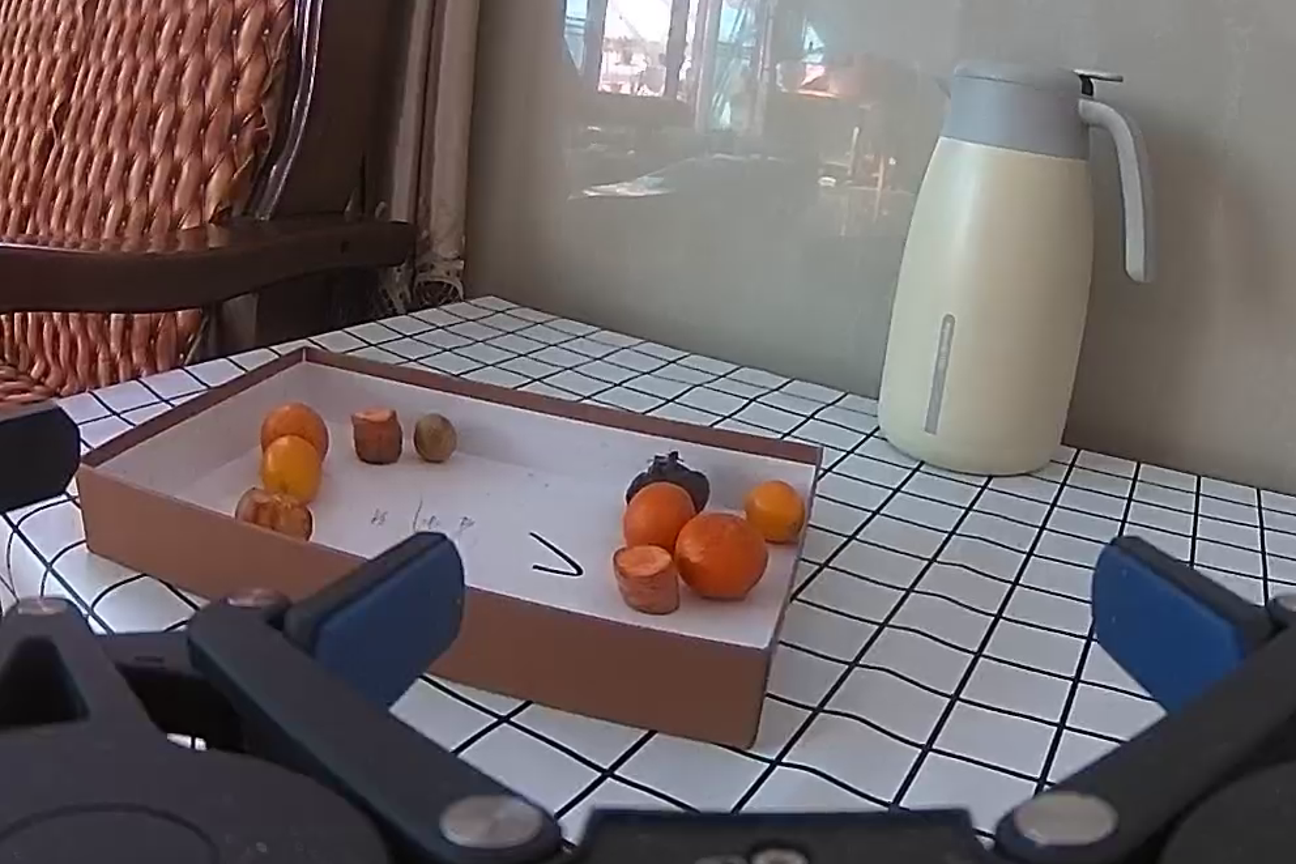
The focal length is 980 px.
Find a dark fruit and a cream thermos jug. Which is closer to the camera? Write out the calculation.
Dark fruit: at (670, 471), depth ≈ 50.8 cm
Cream thermos jug: at (1006, 276), depth ≈ 60.8 cm
Compare the depths: 50.8 < 60.8
Closer to the camera: dark fruit
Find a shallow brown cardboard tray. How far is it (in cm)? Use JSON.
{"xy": [549, 656], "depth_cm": 33.8}
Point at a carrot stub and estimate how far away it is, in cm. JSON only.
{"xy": [648, 577], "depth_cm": 41.6}
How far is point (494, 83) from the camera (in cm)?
94.0
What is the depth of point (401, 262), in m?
0.906
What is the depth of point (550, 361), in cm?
76.4
